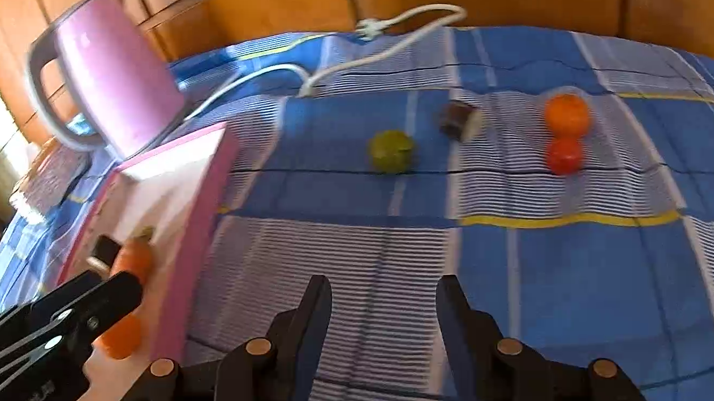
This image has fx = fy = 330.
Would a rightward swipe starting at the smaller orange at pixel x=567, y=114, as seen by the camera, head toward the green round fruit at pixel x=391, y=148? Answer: No
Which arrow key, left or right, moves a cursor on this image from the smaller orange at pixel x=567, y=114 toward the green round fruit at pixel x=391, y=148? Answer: Left
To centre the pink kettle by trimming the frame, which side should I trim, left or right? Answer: Right
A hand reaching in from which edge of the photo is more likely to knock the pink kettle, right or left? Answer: Left
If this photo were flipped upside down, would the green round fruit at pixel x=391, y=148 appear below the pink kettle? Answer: No
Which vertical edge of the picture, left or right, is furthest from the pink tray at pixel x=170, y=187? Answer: Right
